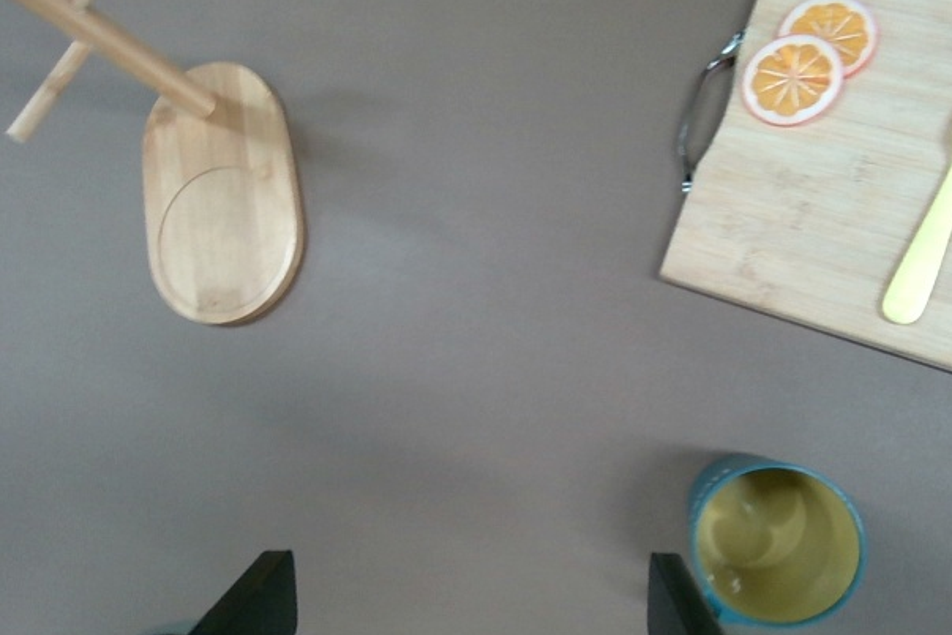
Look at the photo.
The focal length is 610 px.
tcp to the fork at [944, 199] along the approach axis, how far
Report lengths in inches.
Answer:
8.5 inches from the fingertips.
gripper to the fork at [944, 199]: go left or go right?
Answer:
Should be right.
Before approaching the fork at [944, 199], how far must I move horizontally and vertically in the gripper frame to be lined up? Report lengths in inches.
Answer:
Move the gripper 10.7 inches to the right and 5.5 inches up.
